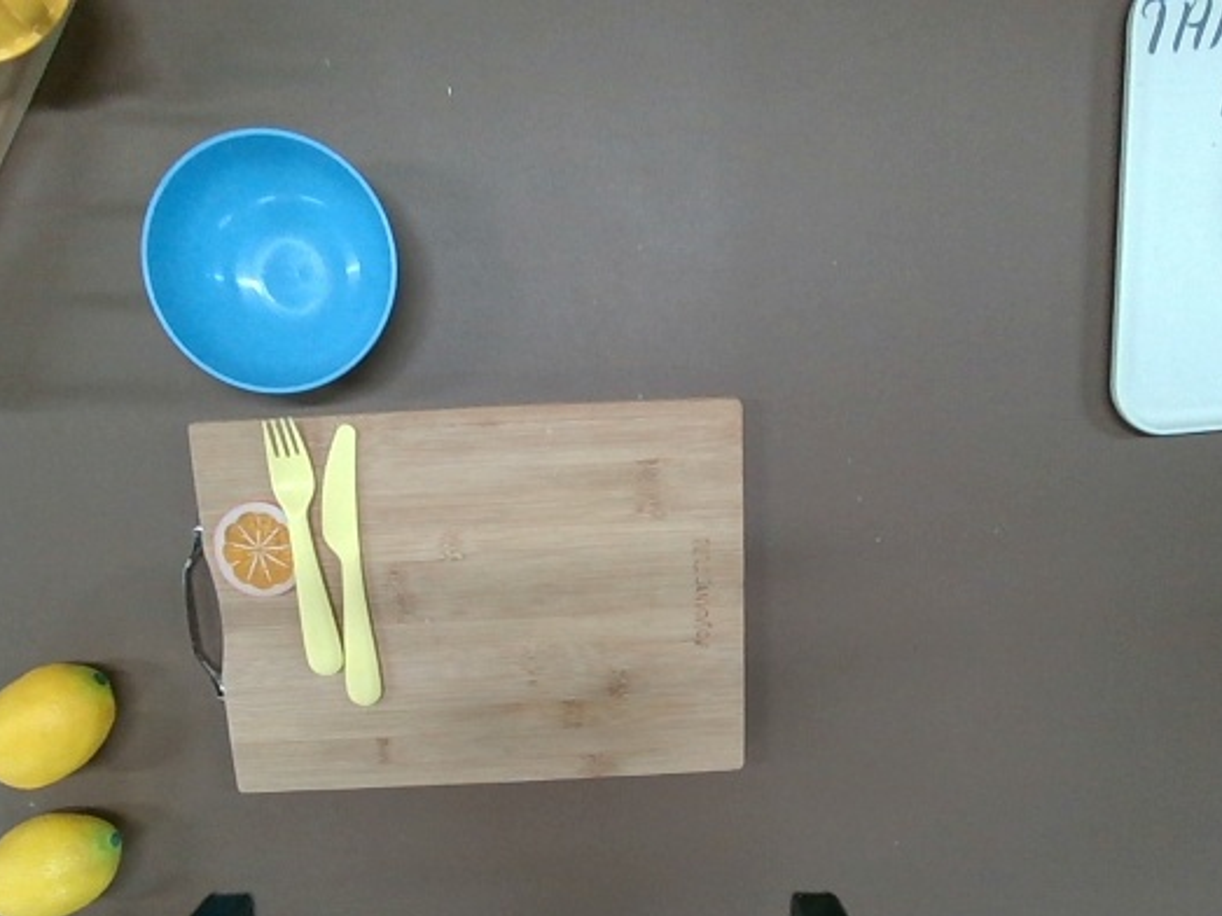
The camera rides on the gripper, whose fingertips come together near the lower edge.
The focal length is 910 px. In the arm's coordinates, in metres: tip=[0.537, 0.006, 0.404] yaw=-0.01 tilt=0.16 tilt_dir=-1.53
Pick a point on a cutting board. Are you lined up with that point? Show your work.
Cutting board: at (552, 547)
Spot straight below the gripper: (559, 515)
Error right in the image ≈ -0.005 m
Error up in the image ≈ -0.020 m
Image right, in the arm's axes = (cos(yaw), sin(yaw)) = (cos(-0.01), sin(-0.01)) = (1.000, -0.010)
Image up, in the arm's axes = (-sin(yaw), cos(yaw)) = (0.010, 1.000)
Move = error right × image right + error up × image up = -0.005 × (1.000, -0.010) + (-0.020) × (0.010, 1.000) = (-0.005, -0.020) m
Goal = tip + move = (0.537, 0.006) + (-0.005, -0.020) = (0.532, -0.014) m
Distance to move = √((-0.005)² + (-0.020)²) = 0.021 m
Lined up (within 0.02 m)? 0.021 ≥ 0.02, so no
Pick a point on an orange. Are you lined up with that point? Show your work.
Orange: at (251, 543)
Spot straight below the gripper: (559, 515)
Error right in the image ≈ -0.186 m
Error up in the image ≈ -0.013 m
Image right, in the arm's axes = (cos(yaw), sin(yaw)) = (cos(-0.01), sin(-0.01)) = (1.000, -0.010)
Image up, in the arm's axes = (-sin(yaw), cos(yaw)) = (0.010, 1.000)
Move = error right × image right + error up × image up = -0.186 × (1.000, -0.010) + (-0.013) × (0.010, 1.000) = (-0.186, -0.011) m
Goal = tip + move = (0.537, 0.006) + (-0.186, -0.011) = (0.351, -0.005) m
Distance to move = √((-0.186)² + (-0.011)²) = 0.186 m
Lined up (within 0.02 m)? 0.186 ≥ 0.02, so no
